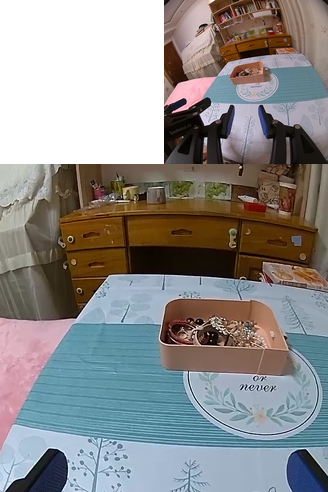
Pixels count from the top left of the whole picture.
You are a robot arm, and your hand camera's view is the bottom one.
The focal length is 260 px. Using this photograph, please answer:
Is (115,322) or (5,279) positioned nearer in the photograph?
(115,322)

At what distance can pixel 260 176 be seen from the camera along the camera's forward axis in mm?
1262

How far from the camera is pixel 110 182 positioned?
4.774 feet

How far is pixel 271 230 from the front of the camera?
100.6 centimetres

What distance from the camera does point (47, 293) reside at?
4.271 feet

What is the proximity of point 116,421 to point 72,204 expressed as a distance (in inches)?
54.85

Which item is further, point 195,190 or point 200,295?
point 195,190

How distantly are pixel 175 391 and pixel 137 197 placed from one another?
1349 mm

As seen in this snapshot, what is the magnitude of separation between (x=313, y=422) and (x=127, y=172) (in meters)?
1.65

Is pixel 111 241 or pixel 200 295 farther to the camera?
pixel 111 241

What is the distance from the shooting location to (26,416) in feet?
1.01

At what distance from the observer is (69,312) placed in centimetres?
148.6

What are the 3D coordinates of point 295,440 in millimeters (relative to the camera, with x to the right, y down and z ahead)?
(157, 128, 261)

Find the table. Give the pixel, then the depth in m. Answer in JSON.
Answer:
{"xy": [133, 396], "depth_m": 0.332}

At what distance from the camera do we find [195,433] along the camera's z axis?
0.922 ft

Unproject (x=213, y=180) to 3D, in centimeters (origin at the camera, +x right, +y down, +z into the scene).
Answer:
(28.5, -91.0, 138.7)

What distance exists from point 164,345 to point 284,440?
19.4 centimetres

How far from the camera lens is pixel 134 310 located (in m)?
0.51
